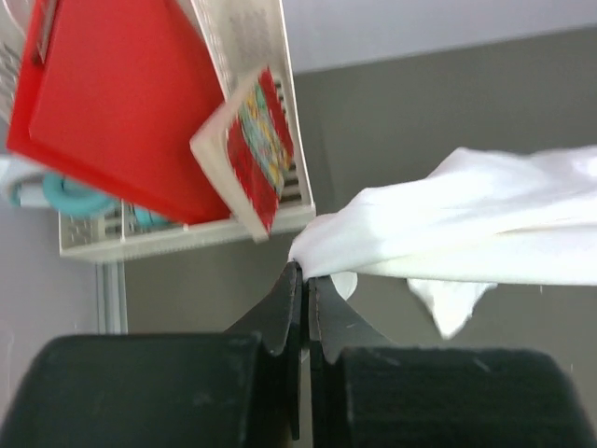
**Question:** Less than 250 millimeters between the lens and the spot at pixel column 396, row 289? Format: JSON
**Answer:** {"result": false}

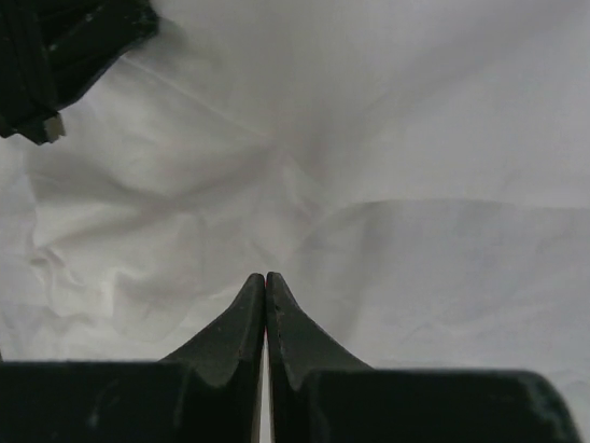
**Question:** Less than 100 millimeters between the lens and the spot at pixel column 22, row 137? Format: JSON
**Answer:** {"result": false}

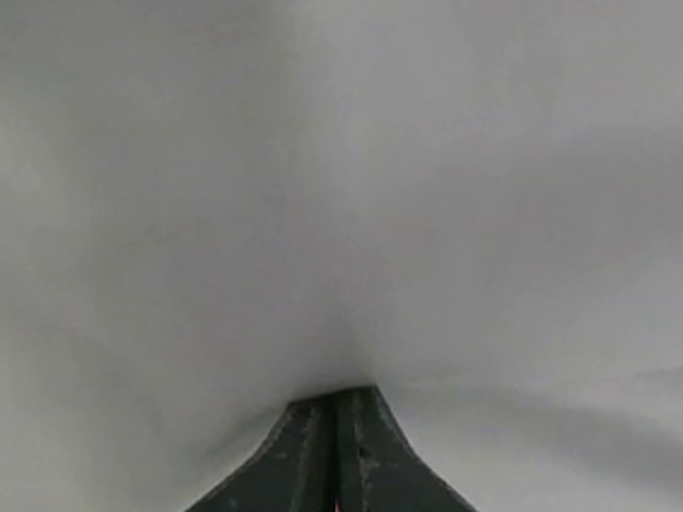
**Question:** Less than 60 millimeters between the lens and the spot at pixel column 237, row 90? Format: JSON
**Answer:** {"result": false}

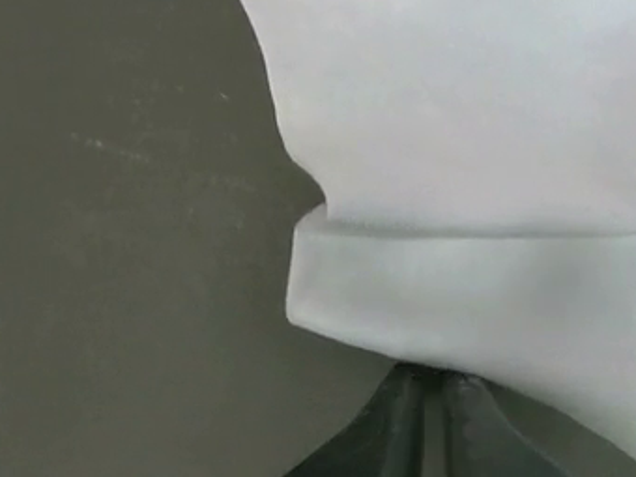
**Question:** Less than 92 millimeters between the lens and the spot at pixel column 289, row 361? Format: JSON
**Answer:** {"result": false}

